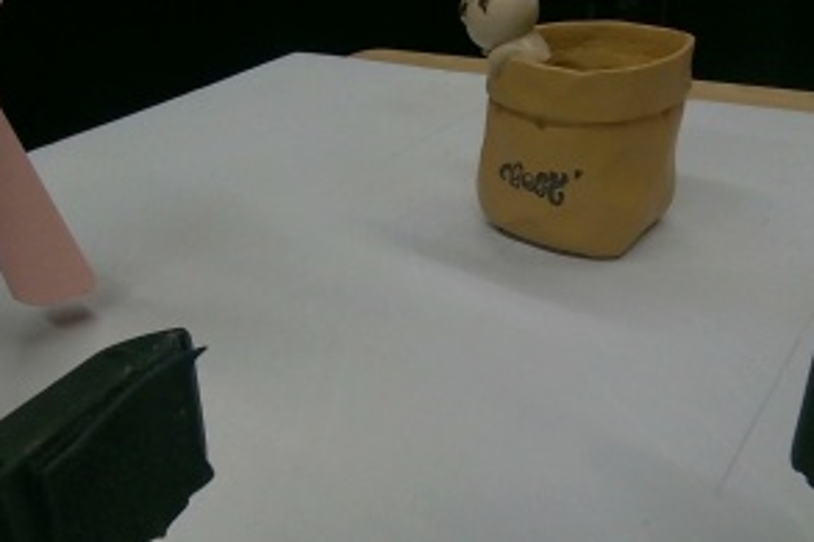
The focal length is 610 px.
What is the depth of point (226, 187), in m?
0.35
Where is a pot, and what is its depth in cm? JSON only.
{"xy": [582, 132], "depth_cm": 21.7}
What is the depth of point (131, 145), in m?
0.42
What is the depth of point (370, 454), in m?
0.18
